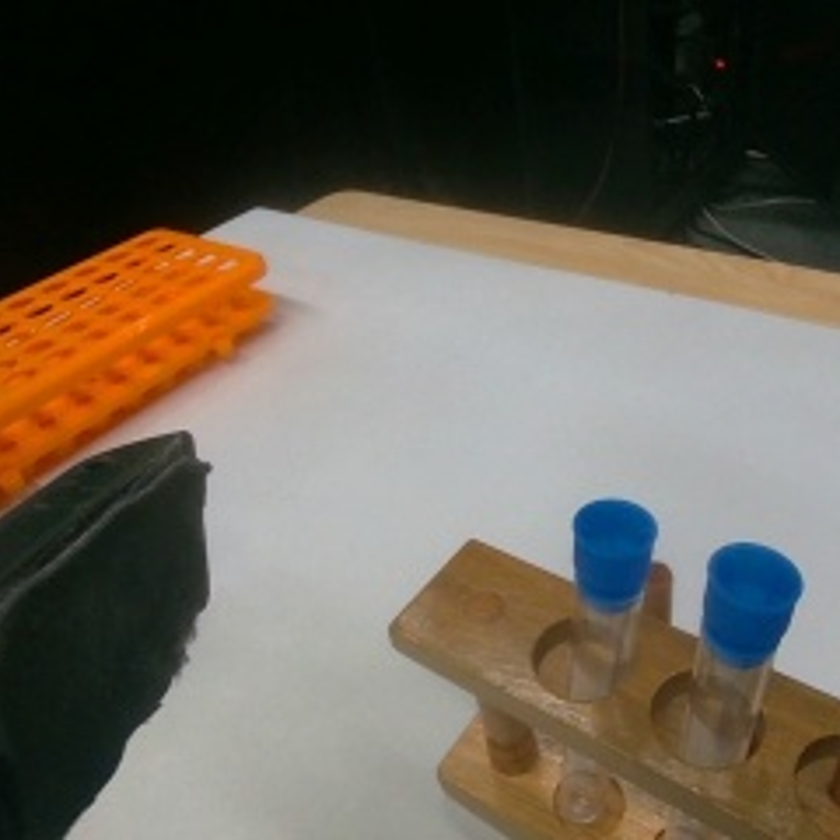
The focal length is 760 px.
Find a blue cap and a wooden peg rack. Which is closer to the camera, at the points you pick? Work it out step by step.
Blue cap: at (614, 519), depth ≈ 14.9 cm
Wooden peg rack: at (477, 628), depth ≈ 18.0 cm
Compare the depths: 14.9 < 18.0
Closer to the camera: blue cap
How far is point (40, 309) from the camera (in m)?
0.448
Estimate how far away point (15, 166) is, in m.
1.039
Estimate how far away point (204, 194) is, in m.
1.337
